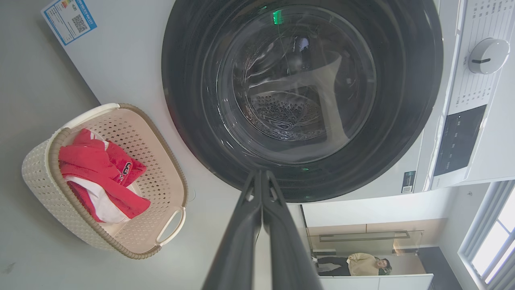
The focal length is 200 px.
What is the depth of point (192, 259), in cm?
68.6
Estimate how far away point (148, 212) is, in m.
0.45
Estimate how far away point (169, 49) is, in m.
0.30
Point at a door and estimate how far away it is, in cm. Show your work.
Pixel: (402, 121)
Edges: (166, 101), (434, 101)
Size in the image = 434 - 166 = 268 px
Real size ≈ 43.5 cm
Distance from the camera = focal length × real size / size in the image = 200 × 43.5 / 268 = 32.5 cm
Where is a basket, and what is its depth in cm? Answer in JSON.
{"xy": [40, 169], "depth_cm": 23.3}
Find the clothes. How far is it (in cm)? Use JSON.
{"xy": [93, 165], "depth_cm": 30.9}
